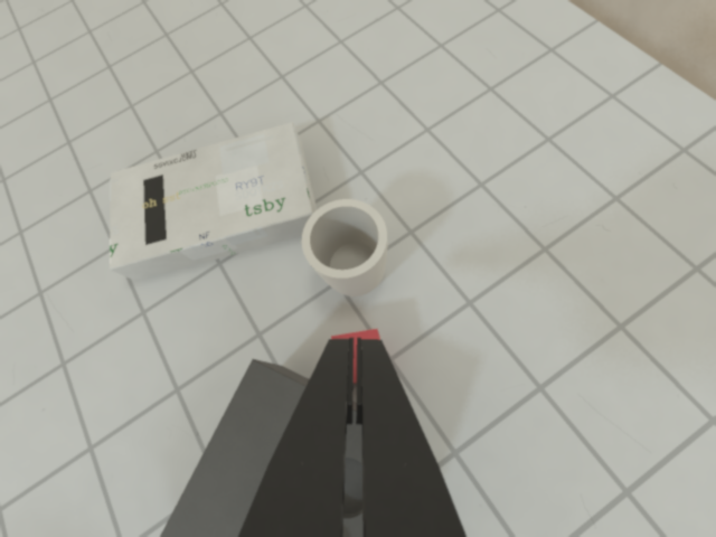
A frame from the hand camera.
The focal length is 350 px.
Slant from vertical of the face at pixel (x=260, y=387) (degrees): 90
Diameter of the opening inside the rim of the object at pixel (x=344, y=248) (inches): 1.4
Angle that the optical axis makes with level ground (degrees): 70
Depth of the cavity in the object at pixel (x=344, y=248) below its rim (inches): 1.7
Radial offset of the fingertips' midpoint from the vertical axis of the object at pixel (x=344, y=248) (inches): 2.3
